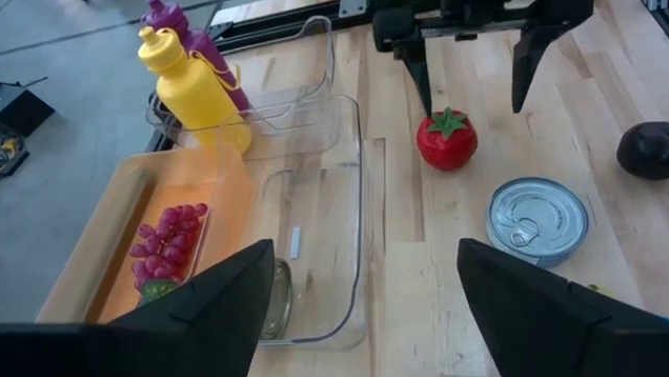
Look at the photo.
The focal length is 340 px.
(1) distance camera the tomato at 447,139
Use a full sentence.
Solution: The distance from the camera to the tomato at 447,139 is 36.2 cm.
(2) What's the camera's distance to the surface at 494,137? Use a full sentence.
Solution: The distance from the camera to the surface at 494,137 is 41.6 cm.
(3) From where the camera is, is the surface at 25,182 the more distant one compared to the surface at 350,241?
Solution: Yes.
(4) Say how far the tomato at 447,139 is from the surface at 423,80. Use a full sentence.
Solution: The distance separating the tomato at 447,139 and the surface at 423,80 is roughly 7.0 cm.
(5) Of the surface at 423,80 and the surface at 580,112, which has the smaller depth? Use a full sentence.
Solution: Of the surface at 580,112 and the surface at 423,80, the one nearer the lens is the surface at 423,80.
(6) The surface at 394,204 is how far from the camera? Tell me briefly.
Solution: The surface at 394,204 is at a depth of 40.3 cm.
